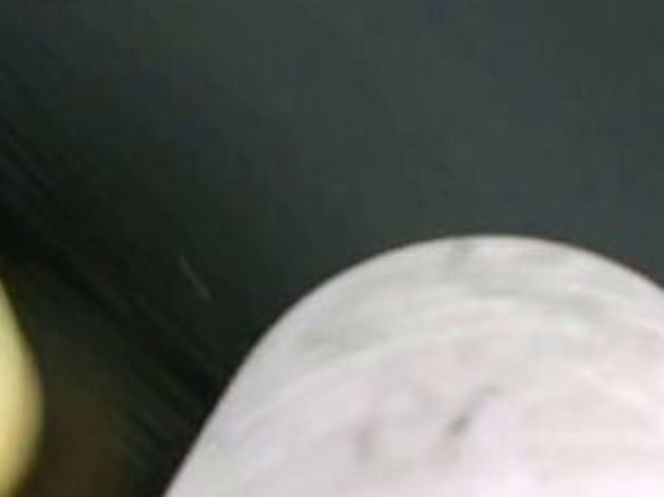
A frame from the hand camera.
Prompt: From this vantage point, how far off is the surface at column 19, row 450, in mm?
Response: Looks like 313 millimeters.

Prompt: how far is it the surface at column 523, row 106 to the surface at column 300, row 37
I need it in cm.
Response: Straight line: 5.8 centimeters.

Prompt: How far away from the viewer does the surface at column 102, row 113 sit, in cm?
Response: 33.2 centimeters, roughly.

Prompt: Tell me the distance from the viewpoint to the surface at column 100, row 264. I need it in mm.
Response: 325 millimeters, roughly.

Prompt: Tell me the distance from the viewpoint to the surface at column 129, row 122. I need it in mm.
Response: Somewhere near 332 millimeters.

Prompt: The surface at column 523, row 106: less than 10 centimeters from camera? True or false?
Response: False.

